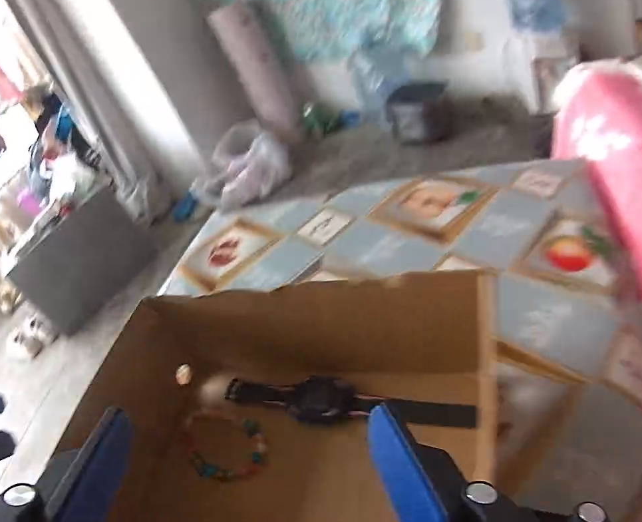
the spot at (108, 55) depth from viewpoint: 142.2 centimeters.
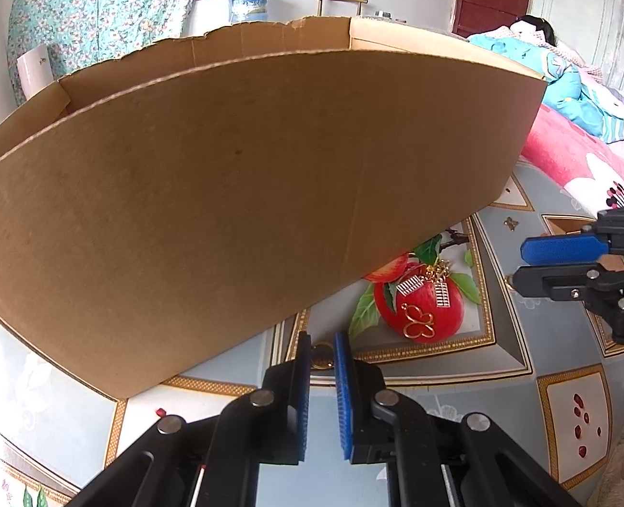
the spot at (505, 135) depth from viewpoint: 13.7 centimeters.
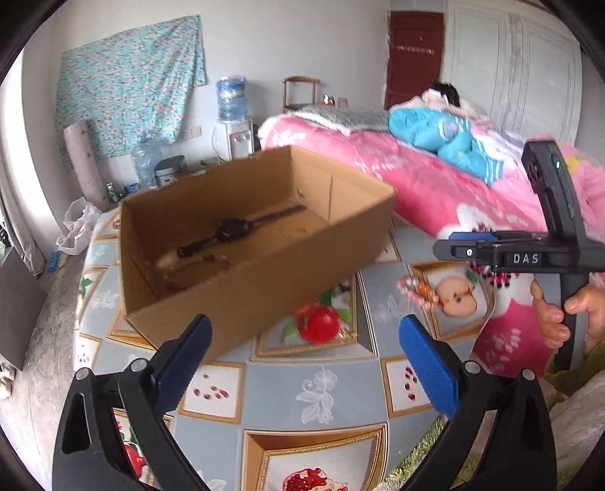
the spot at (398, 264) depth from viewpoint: 32.3 centimeters.
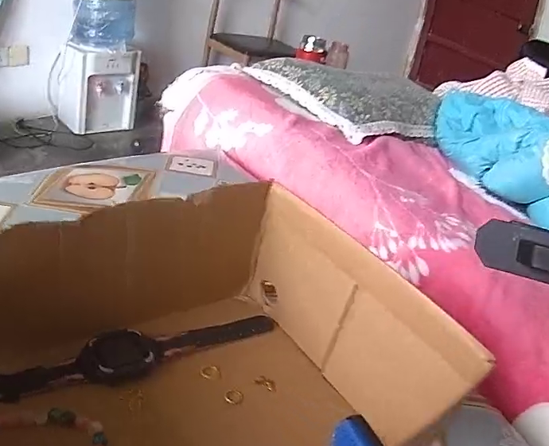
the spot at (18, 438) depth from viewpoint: 25.0 centimeters.
